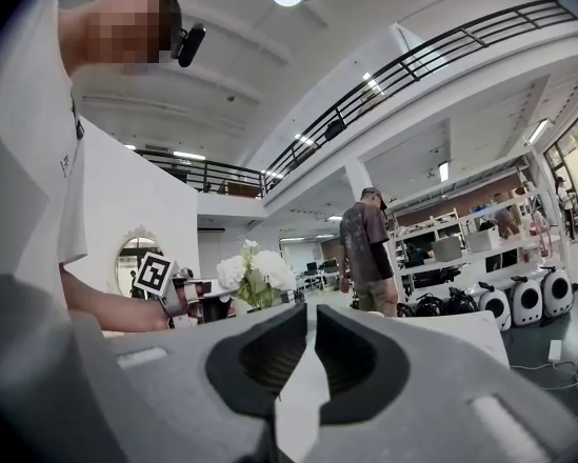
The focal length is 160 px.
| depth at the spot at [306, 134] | 299.3 cm |
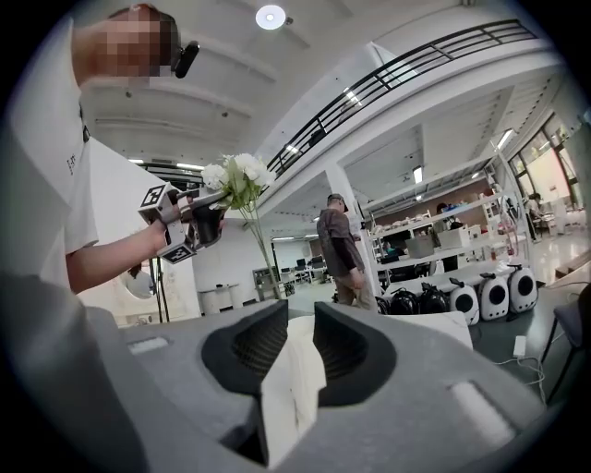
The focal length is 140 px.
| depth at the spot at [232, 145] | 478.4 cm |
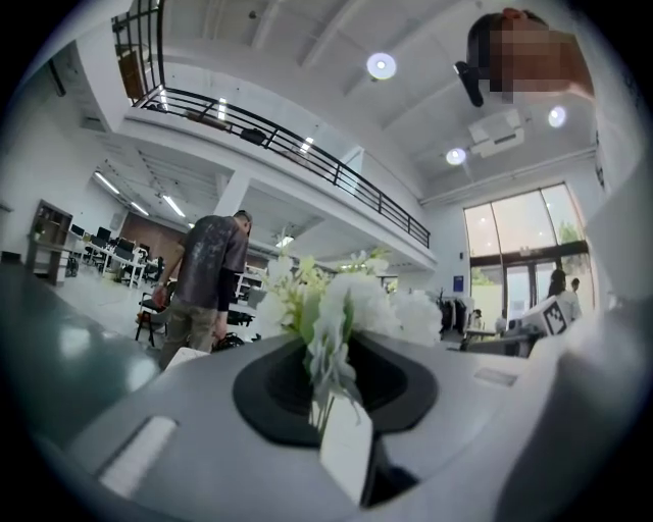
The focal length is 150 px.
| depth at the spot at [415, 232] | 427.1 cm |
